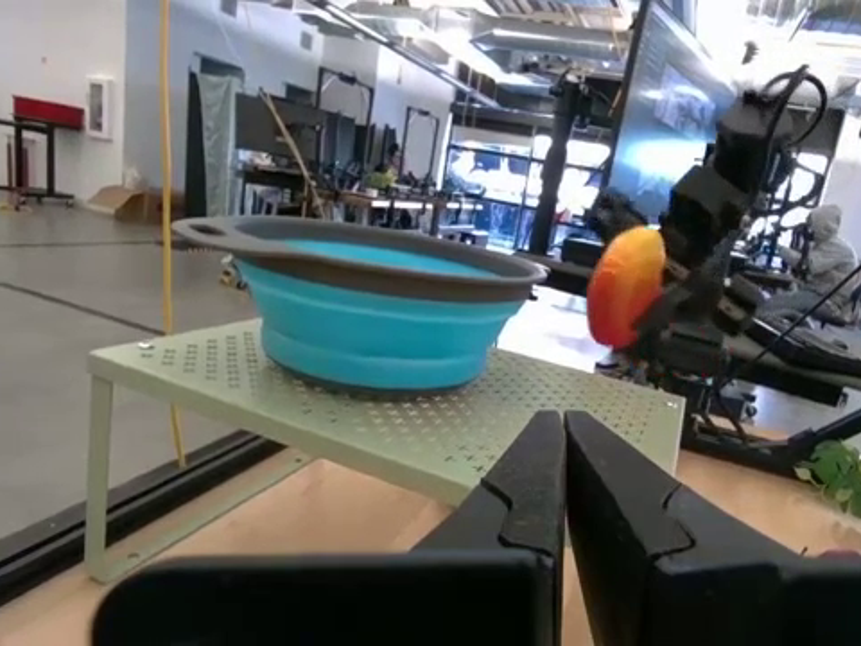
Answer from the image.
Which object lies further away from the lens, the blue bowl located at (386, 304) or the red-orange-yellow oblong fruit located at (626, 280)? red-orange-yellow oblong fruit
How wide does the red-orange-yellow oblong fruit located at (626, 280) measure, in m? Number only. 0.055
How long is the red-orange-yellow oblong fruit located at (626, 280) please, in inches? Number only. 4.3
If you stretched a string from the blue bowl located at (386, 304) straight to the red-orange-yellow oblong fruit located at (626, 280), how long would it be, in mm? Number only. 265
